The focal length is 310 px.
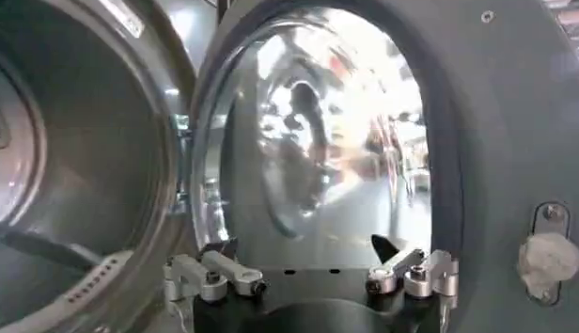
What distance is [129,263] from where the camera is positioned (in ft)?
1.604

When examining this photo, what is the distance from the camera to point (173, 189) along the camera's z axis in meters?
0.510

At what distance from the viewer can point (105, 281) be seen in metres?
0.473

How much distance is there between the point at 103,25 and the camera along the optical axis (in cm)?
41.0

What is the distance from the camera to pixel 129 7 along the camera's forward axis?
0.428 meters

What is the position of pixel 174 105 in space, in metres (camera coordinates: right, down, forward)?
(-0.185, -0.097, 0.501)

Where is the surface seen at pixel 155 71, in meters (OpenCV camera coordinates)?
(-0.202, -0.144, 0.471)

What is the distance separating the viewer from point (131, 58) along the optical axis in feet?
1.465

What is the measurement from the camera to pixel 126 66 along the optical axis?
17.74 inches

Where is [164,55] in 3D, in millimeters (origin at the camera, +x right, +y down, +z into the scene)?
(-193, -170, 480)

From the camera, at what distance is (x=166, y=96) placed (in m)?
0.490

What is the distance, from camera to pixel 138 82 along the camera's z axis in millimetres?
467
